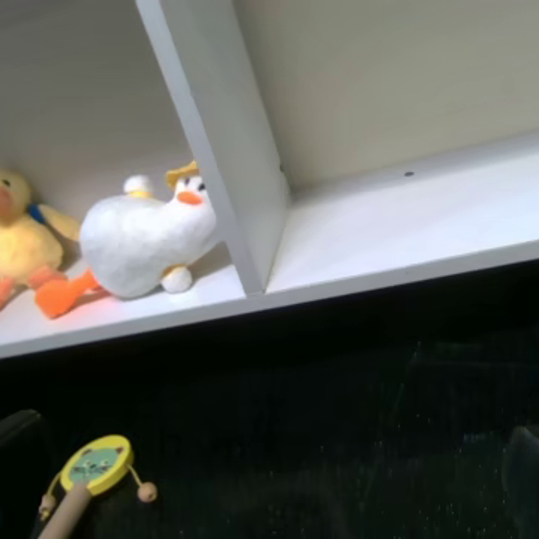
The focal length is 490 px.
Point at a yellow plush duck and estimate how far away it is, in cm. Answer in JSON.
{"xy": [24, 249], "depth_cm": 44.5}
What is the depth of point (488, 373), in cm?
32.2
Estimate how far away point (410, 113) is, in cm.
45.1
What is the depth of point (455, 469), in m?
0.268
